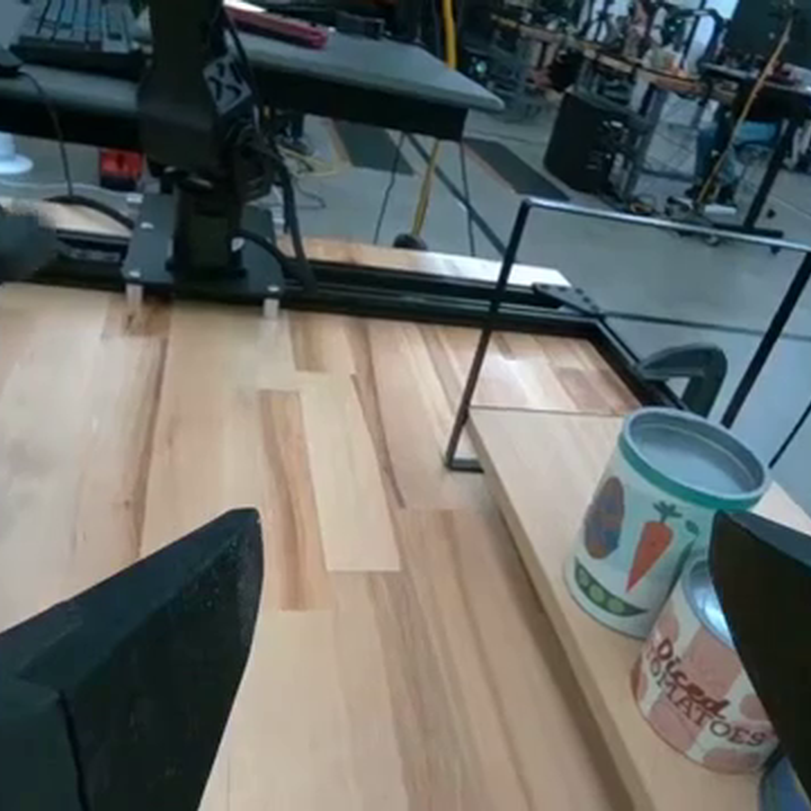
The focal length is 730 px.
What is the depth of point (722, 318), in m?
2.96
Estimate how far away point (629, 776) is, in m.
0.28
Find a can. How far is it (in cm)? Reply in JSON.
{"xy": [688, 474], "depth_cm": 30.7}
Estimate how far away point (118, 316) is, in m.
0.56
